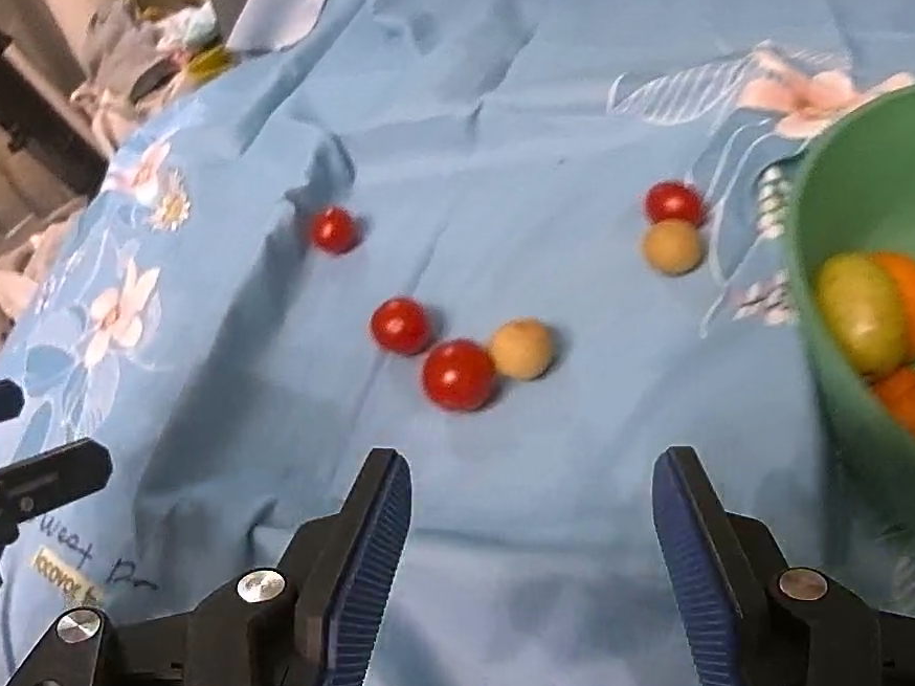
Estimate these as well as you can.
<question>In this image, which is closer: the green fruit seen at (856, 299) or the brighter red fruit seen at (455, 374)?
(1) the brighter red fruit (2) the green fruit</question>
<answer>(2) the green fruit</answer>
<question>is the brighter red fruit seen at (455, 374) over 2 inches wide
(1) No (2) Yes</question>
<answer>(1) No</answer>
